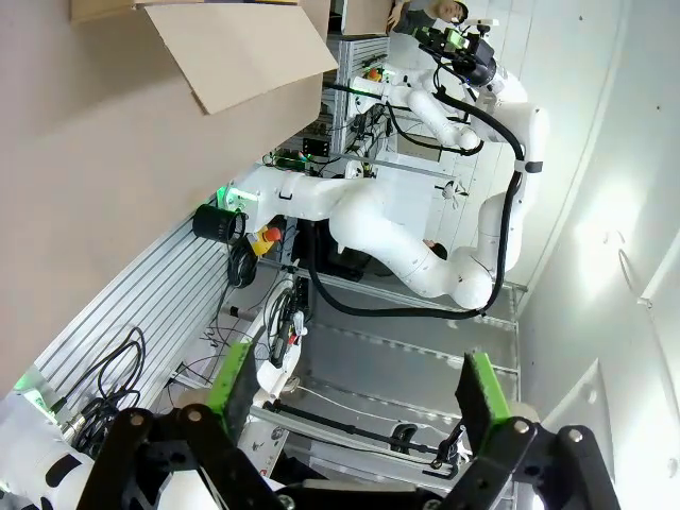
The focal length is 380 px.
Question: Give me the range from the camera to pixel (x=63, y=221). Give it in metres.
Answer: 0.337 m

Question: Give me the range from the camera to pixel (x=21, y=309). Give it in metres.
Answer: 0.295 m

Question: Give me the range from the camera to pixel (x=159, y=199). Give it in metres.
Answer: 0.513 m

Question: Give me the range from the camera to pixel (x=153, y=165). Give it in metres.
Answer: 0.484 m

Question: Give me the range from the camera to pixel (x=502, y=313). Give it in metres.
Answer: 3.642 m

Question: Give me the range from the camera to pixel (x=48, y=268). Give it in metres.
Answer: 0.324 m

